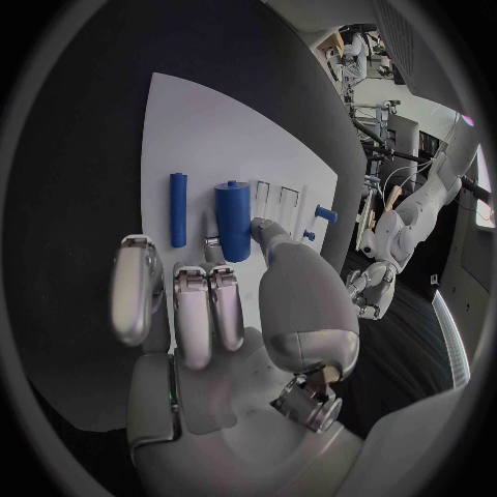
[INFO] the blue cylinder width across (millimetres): 31
